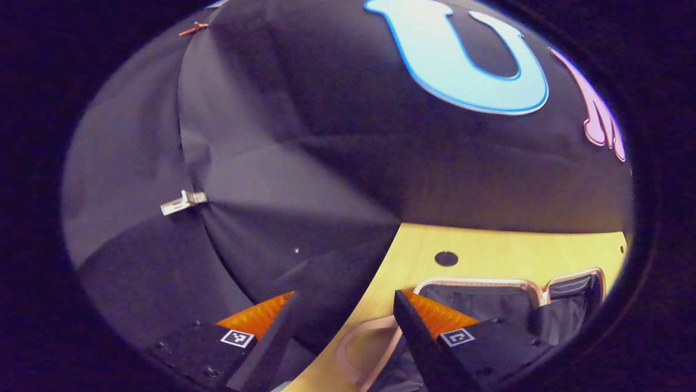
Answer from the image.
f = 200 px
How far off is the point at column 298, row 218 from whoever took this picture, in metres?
Maybe 0.400 m.
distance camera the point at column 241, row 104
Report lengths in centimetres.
34.7 cm from the camera.
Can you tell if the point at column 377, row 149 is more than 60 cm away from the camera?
No.
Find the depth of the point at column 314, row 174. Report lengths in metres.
Its depth is about 0.399 m.
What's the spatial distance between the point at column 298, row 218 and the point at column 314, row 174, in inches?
Around 4.4 in.
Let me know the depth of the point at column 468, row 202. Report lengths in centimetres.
Depth: 37.7 cm.
